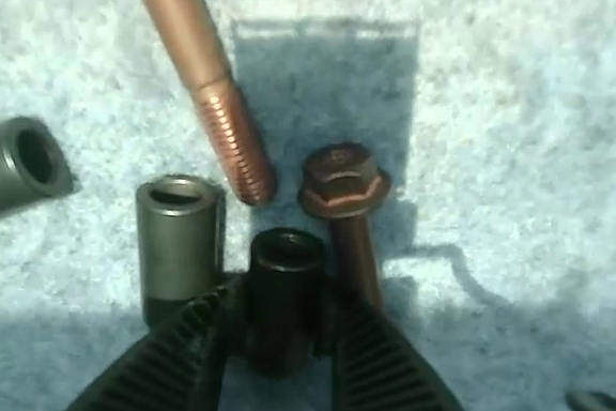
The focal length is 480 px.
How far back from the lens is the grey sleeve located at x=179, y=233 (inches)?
Around 4.0 in
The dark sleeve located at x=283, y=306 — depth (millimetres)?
Around 109 mm
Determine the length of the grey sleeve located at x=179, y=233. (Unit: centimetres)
Around 3.1 cm
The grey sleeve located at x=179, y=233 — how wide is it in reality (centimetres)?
Around 1.8 cm
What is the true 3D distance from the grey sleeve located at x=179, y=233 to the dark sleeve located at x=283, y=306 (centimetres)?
Around 2.9 cm
